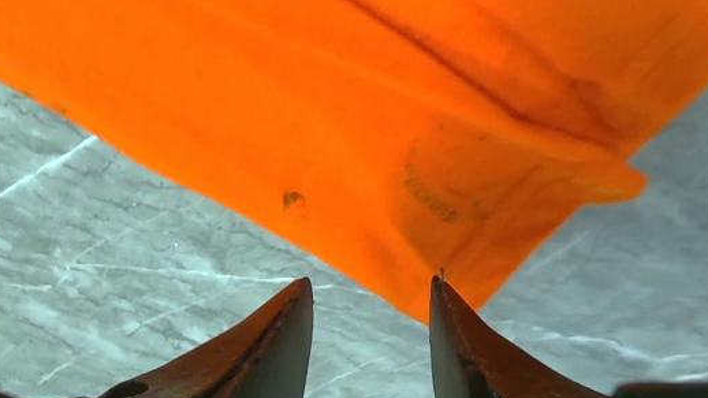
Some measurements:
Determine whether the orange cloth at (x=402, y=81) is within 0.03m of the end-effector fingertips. No
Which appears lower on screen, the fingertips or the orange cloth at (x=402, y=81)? The fingertips
